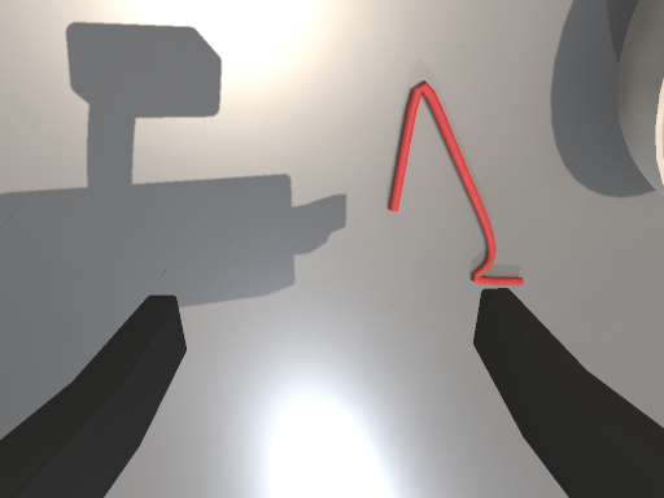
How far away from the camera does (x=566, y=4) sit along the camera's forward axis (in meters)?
0.177

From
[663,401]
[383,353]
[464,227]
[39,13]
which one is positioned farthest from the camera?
[663,401]

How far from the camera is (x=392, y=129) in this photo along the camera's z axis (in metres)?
0.180

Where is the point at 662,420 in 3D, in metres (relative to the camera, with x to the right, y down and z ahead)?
(0.332, 0.173, 0.407)

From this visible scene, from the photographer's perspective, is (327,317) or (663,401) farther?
(663,401)

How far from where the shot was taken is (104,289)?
177 mm

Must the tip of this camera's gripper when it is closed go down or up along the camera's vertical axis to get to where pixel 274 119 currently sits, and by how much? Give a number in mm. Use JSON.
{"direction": "up", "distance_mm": 70}

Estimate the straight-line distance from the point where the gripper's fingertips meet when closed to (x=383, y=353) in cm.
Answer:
15.9

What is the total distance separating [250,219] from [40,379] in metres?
0.124

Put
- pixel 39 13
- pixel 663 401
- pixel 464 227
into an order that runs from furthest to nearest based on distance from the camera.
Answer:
pixel 663 401, pixel 464 227, pixel 39 13

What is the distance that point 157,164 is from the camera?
159 millimetres

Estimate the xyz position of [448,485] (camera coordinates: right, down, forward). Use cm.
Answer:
(9.9, 20.1, 34.4)

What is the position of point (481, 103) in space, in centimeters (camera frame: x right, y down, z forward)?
(6.9, -6.7, 18.7)

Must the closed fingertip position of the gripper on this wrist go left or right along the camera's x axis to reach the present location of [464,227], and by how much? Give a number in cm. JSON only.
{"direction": "right", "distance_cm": 7.2}

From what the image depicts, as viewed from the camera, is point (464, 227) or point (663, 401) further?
point (663, 401)

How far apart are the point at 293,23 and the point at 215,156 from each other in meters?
0.058

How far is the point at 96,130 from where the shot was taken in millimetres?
148

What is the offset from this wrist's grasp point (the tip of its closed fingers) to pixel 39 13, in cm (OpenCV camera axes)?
(-9.2, -9.2, 3.2)

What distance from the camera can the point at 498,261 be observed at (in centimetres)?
23.7

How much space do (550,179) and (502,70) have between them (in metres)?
0.071

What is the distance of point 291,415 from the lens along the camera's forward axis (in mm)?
248

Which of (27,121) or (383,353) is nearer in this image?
(27,121)

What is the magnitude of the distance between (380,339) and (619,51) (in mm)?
190

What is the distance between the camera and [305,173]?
17.8 centimetres

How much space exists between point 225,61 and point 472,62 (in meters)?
0.105

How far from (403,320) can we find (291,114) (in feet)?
0.443

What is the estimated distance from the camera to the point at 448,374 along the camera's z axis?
0.273 m
